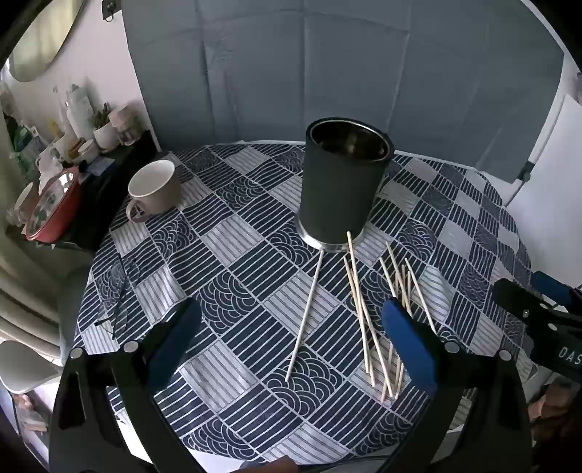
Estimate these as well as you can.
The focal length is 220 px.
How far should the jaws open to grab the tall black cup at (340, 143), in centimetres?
Roughly 9.4 cm.
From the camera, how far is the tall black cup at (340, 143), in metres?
I'd estimate 0.291 m.
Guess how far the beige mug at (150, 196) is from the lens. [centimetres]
31.6 cm.
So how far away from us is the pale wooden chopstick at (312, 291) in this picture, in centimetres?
Looks like 29.7 cm.
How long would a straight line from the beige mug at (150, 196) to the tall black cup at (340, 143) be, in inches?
Best guess: 12.3 in.
